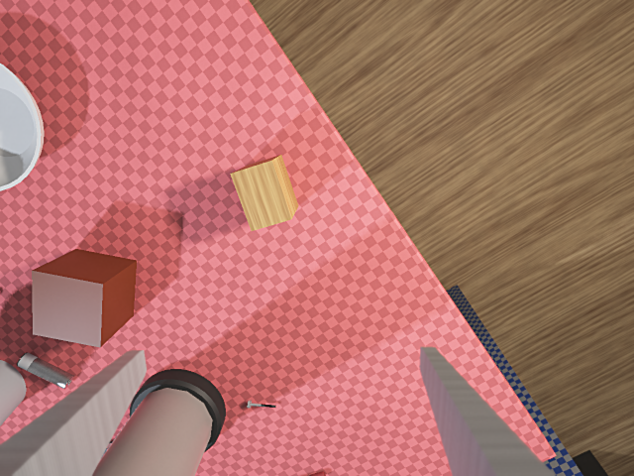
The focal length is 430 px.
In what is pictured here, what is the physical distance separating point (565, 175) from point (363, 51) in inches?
22.96

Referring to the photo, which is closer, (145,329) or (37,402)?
(145,329)

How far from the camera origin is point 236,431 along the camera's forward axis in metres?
0.430

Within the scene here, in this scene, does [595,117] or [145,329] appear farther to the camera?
[595,117]

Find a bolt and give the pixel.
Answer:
[260, 405]

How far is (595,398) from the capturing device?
1222mm

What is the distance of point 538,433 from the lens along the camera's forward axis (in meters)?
0.409

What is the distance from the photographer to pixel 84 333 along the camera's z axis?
1.128ft

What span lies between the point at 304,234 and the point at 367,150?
29.39 inches

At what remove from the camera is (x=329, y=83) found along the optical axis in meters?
1.031

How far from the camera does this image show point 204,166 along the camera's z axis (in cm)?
35.7

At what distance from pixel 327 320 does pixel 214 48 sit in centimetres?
24.7

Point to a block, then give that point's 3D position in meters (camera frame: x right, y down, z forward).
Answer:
(265,192), at (-0.037, -0.033, 0.311)

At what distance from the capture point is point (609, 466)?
4.209ft

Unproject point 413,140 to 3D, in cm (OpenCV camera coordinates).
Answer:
(23.9, -24.2, 105.5)

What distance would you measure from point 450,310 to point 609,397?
1171 mm

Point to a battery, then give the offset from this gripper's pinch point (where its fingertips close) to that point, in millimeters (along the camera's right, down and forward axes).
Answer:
[45, 370], offset (-253, 99, 309)

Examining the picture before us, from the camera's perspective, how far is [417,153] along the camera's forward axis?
1.063m

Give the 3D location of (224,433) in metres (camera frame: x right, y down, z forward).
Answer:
(-0.094, 0.198, 0.432)

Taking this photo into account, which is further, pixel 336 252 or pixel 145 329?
pixel 145 329
